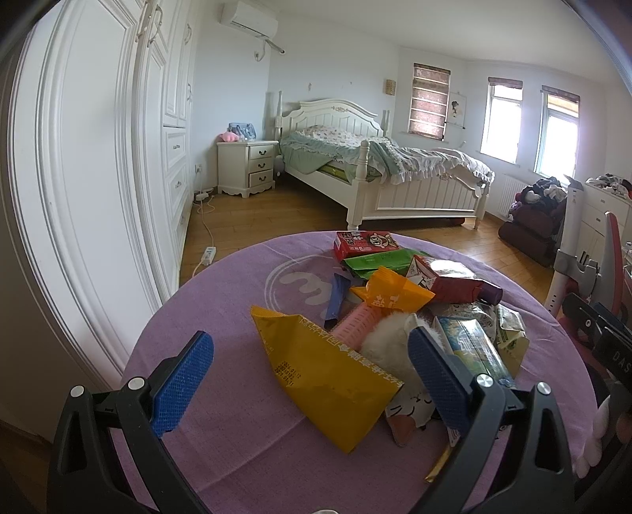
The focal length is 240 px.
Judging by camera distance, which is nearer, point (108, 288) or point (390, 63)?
point (108, 288)

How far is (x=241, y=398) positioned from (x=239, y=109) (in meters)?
3.028

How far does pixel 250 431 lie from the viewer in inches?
5.35

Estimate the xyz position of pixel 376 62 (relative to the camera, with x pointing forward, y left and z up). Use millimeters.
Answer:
(2871, -1075, 3292)

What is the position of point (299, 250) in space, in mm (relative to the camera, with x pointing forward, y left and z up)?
(349, 16, 19)

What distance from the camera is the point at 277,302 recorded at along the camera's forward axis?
0.260 m

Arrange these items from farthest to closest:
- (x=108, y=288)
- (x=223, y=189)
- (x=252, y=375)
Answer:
(x=223, y=189), (x=108, y=288), (x=252, y=375)

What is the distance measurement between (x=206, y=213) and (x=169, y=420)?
216.4 centimetres

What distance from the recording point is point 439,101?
120.81 inches

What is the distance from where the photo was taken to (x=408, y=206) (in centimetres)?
180.9

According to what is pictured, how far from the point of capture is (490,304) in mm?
250

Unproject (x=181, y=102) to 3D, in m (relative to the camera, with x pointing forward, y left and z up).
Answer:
(1.091, 0.789, 0.981)

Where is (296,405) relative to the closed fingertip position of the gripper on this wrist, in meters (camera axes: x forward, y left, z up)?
(0.026, 0.010, -0.068)

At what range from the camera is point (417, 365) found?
93 mm

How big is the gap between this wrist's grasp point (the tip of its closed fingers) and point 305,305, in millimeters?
131

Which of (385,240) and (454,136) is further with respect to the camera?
(454,136)

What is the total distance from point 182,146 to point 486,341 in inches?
68.58

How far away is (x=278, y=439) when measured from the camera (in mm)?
134

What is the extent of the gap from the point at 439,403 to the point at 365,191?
63.91 inches

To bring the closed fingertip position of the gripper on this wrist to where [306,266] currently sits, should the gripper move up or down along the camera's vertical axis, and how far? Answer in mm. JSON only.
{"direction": "up", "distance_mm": 32}

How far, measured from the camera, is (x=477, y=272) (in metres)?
0.341

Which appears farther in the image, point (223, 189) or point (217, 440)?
point (223, 189)

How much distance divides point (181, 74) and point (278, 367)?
5.069 feet

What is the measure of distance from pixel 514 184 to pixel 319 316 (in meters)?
3.768

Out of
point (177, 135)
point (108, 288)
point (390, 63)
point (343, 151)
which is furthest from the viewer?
point (390, 63)

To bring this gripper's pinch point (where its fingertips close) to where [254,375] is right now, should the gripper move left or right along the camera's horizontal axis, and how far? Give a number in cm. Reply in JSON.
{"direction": "left", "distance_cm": 4.5}

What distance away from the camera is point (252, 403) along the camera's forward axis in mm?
157
